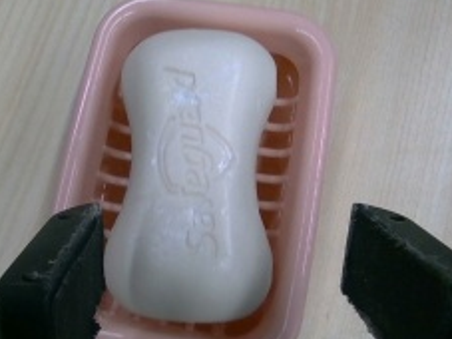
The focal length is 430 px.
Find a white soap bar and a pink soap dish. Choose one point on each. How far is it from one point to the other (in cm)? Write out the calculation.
White soap bar: at (194, 178), depth ≈ 12.4 cm
Pink soap dish: at (317, 108), depth ≈ 14.1 cm
Offset across the image ≈ 4.7 cm
Depth offset = 14.1 - 12.4 = 1.7 cm
Total distance = √(offset across the image² + depth offset²) = √(4.7² + 1.7²) = 5.0 cm
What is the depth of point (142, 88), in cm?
13.3
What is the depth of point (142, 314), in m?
0.129
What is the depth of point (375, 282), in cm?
8.9
